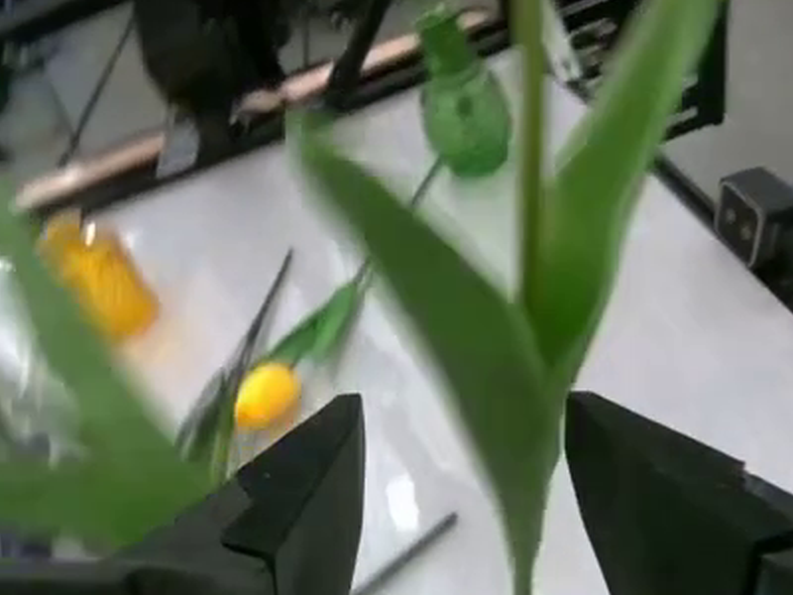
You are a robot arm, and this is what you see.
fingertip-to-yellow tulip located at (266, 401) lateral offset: 3.8 in left
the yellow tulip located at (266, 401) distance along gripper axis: 10.7 in
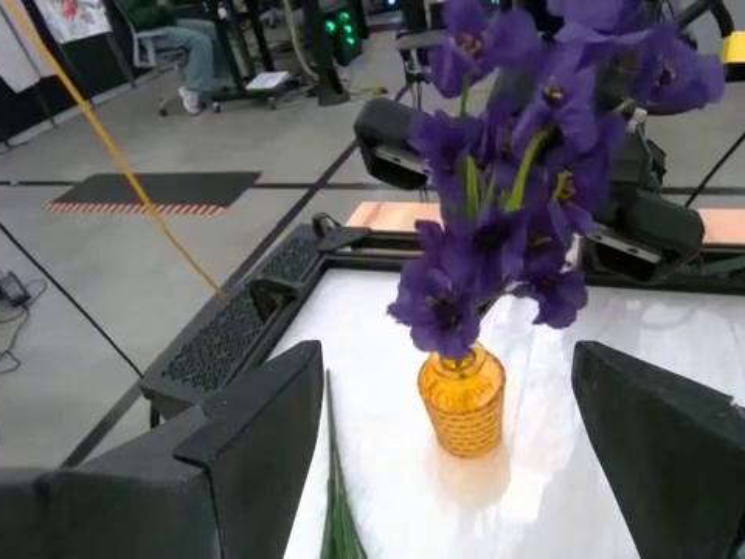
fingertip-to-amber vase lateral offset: 1.3 in right
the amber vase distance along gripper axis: 9.9 in
